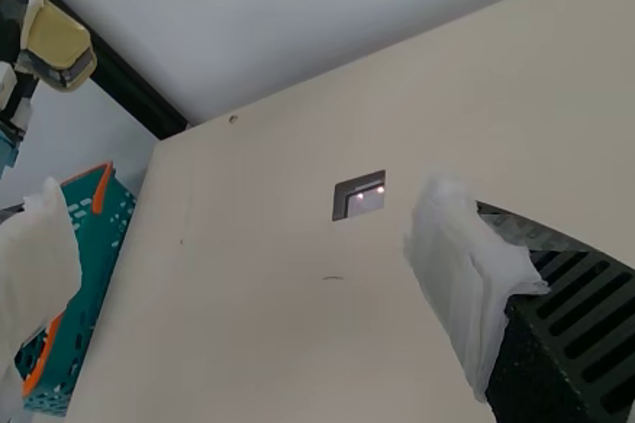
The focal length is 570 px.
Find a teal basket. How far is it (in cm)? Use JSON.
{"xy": [99, 204], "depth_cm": 82.4}
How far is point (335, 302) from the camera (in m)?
0.55
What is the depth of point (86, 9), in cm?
78.9
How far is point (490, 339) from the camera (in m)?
0.09
